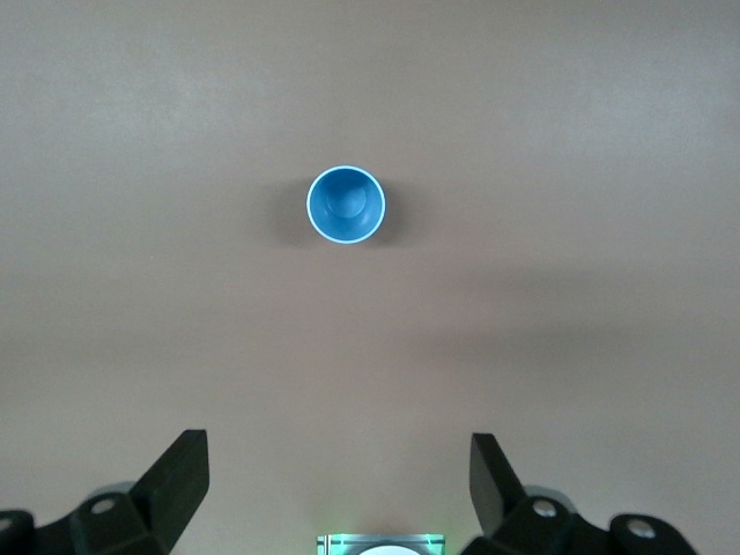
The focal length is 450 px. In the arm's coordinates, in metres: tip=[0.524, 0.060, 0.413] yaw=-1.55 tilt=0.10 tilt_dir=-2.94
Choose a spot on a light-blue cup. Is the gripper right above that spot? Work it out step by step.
Light-blue cup: pixel (345, 202)
Spot straight below the gripper: (354, 255)
Offset right in the picture ≈ -0.010 m
Offset up in the picture ≈ 0.066 m
Picture right, in the arm's axes = (cos(yaw), sin(yaw)) = (cos(-1.55), sin(-1.55)) = (0.021, -1.000)
Picture up, in the arm's axes = (-sin(yaw), cos(yaw)) = (1.000, 0.021)
Move = offset right × picture right + offset up × picture up = -0.010 × (0.021, -1.000) + 0.066 × (1.000, 0.021) = (0.066, 0.011) m
Goal = tip + move = (0.524, 0.060) + (0.066, 0.011) = (0.590, 0.071) m
Length of the move = √(0.066² + 0.011²) = 0.067 m
Lined up (within 0.02 m)? 0.067 ≥ 0.02, so no
